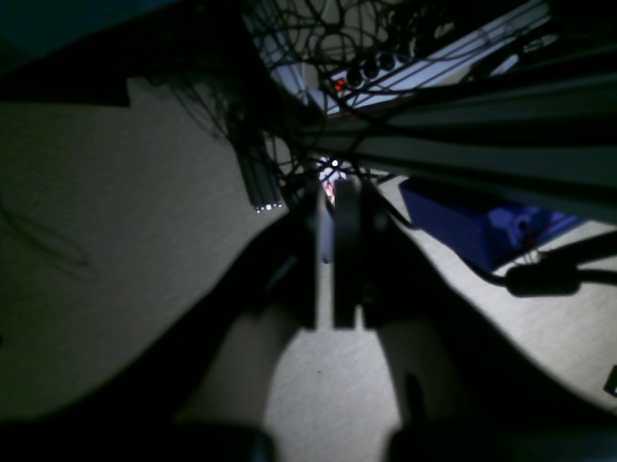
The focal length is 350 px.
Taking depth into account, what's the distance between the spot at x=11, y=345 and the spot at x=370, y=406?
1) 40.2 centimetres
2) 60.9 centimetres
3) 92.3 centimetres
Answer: 3
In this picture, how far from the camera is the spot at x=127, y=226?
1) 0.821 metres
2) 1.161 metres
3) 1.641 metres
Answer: 1
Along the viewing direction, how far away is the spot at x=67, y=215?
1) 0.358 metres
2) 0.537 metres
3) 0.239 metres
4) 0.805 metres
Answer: 4
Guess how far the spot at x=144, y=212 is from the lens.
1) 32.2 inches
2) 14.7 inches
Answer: 1
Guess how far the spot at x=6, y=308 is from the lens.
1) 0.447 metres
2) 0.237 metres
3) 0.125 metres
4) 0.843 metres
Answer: 4
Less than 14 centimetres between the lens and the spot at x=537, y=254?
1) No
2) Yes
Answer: 1
